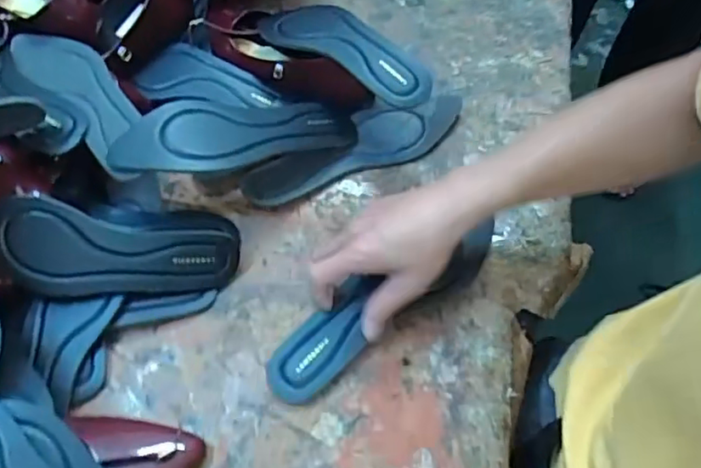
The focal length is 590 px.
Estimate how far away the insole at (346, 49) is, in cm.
63.8
